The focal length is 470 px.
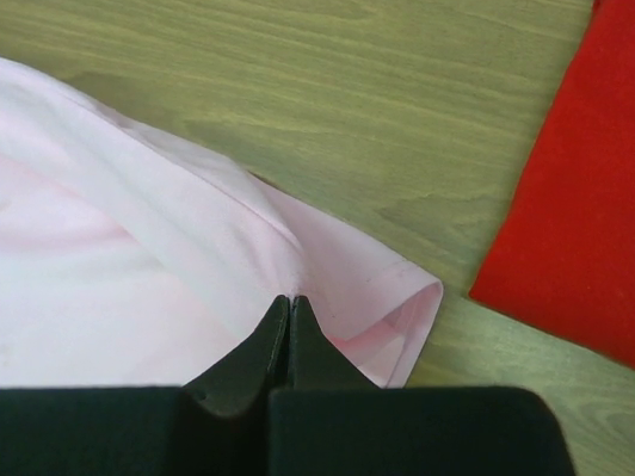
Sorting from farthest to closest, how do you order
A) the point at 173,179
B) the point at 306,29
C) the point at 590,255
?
the point at 306,29 > the point at 173,179 > the point at 590,255

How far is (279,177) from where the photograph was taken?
0.270m

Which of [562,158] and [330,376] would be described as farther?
[562,158]

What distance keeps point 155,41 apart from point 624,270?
11.65 inches

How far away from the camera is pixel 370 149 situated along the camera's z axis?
25.9cm

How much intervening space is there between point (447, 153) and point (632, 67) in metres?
0.087

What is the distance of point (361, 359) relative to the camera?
8.41 inches

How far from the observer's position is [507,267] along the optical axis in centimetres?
20.5

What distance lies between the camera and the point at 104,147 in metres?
0.236

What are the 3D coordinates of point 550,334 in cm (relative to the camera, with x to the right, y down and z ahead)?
(11.1, 4.6, 22.3)

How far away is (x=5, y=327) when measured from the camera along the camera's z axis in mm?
299

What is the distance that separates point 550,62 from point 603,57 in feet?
0.115

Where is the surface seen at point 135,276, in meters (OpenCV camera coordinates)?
(-0.109, 0.023, 0.279)

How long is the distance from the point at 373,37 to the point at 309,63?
3.9 cm

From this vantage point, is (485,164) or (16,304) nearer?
(485,164)

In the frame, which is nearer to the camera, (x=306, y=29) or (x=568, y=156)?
(x=568, y=156)

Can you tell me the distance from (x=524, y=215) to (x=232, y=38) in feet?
0.666

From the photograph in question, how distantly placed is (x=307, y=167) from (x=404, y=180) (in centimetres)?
5.5

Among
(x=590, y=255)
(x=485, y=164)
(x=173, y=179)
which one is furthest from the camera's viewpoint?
(x=485, y=164)

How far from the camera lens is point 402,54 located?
0.263 meters

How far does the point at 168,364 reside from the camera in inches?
10.45

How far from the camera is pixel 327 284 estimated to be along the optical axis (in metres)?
0.199

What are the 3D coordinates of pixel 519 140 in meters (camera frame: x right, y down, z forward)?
(0.103, -0.050, 0.241)
